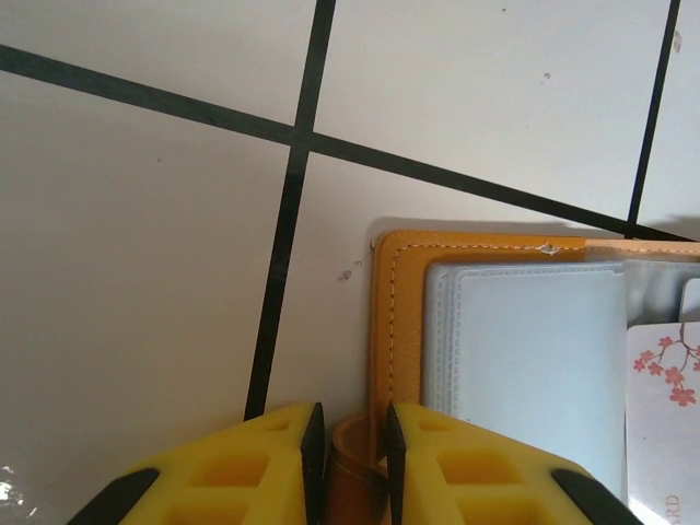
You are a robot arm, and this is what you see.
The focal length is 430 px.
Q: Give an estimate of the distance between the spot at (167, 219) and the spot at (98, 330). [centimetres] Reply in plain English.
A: The Euclidean distance from the spot at (167, 219) to the spot at (98, 330) measures 2.3 centimeters.
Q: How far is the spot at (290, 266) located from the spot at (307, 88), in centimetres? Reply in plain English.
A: Measured point to point, the spot at (290, 266) and the spot at (307, 88) are 3.6 centimeters apart.
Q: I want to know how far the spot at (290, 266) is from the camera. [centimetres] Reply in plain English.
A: The distance from the camera to the spot at (290, 266) is 8.9 centimeters.
